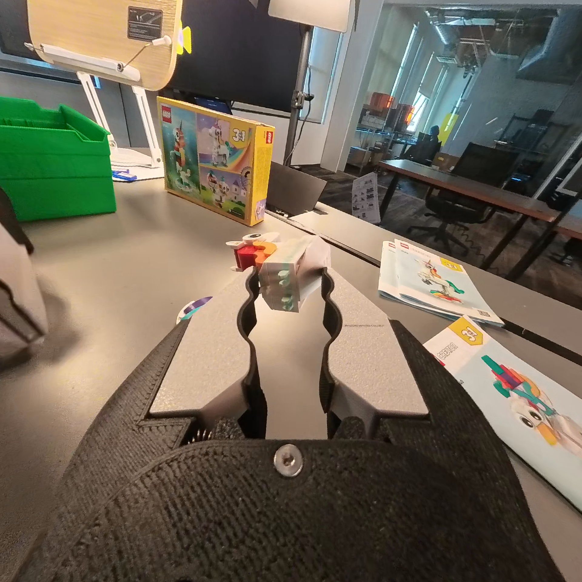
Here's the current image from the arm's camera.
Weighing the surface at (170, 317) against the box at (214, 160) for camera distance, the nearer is the surface at (170, 317).
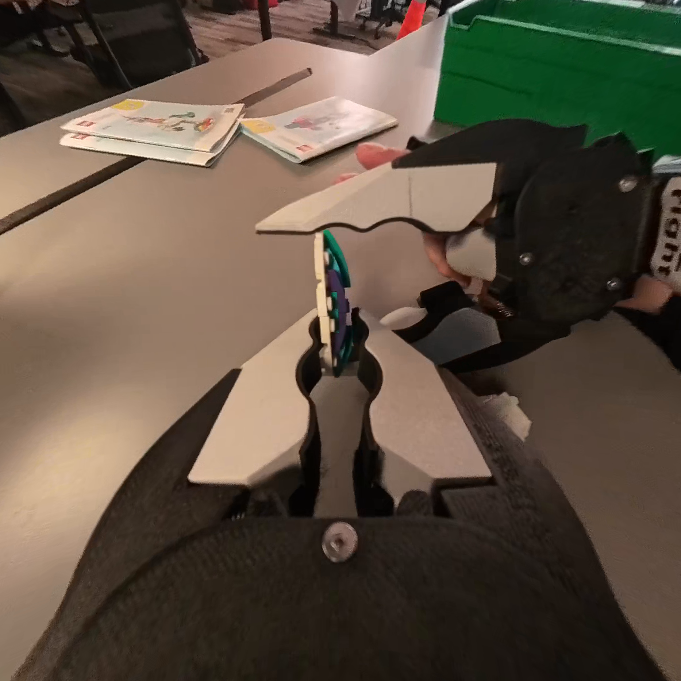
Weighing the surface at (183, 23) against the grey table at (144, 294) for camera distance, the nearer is the grey table at (144, 294).
